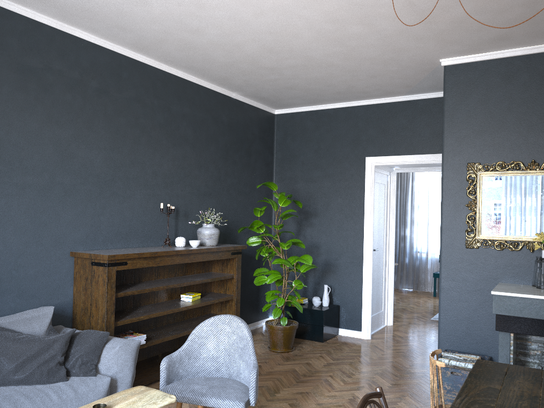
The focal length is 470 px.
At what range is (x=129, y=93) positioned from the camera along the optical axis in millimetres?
4384

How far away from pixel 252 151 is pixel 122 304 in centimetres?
271

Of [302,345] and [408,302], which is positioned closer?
[302,345]

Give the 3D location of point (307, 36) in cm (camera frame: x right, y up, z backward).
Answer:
(29, 145, -390)

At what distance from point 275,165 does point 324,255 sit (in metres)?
1.44

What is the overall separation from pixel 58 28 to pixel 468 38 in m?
3.31

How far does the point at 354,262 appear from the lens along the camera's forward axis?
601 cm

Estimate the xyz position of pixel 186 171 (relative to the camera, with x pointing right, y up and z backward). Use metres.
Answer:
(-0.92, 0.43, -5.08)

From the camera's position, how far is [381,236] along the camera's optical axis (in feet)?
21.2

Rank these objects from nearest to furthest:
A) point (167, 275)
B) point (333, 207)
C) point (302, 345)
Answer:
point (167, 275)
point (302, 345)
point (333, 207)

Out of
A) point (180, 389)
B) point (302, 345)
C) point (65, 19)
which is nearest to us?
point (180, 389)

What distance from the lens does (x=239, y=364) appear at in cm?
312

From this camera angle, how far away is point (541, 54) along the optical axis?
399 cm

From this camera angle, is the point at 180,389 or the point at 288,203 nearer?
the point at 180,389

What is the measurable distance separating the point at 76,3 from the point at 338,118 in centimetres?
360

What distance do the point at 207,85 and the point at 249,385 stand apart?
358 centimetres

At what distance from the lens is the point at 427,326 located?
21.9 feet

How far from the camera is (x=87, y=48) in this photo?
13.1ft

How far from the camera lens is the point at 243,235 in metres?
6.03

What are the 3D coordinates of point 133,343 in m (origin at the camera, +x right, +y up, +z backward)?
(-0.97, -0.93, -3.32)

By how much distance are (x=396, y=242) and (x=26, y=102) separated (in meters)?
8.34

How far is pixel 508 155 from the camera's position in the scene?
4.11 meters

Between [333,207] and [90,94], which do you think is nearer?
[90,94]
